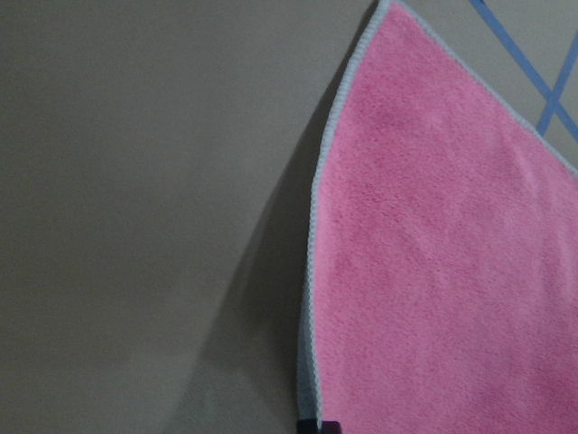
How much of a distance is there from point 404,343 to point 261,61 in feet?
0.548

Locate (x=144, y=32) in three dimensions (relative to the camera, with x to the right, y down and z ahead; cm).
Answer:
(-6.2, -8.0, 17.9)

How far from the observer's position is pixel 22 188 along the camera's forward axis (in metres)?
0.159

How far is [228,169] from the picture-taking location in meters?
0.194

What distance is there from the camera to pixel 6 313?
156 millimetres

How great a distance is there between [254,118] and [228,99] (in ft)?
0.048

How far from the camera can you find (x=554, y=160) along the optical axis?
11.74 inches

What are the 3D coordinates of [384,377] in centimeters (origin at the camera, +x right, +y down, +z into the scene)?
(5.1, 8.6, 22.6)

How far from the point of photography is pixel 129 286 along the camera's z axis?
174 mm

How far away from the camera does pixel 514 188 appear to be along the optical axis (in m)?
0.276

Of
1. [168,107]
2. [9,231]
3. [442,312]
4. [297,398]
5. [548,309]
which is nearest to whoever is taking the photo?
[9,231]

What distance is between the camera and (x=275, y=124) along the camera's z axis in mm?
205

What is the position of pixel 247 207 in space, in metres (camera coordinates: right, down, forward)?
(-0.020, -0.005, 0.198)

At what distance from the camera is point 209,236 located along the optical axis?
0.622 ft

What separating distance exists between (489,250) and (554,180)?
0.275 feet

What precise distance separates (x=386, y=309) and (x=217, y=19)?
16.9cm

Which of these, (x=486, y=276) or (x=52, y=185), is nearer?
(x=52, y=185)

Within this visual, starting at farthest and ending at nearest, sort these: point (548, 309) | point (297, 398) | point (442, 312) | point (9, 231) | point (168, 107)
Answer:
point (548, 309), point (442, 312), point (297, 398), point (168, 107), point (9, 231)

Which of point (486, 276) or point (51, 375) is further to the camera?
point (486, 276)

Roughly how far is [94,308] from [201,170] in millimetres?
73

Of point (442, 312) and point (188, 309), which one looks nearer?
point (188, 309)

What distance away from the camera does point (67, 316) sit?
0.539 ft

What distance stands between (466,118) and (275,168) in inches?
5.23
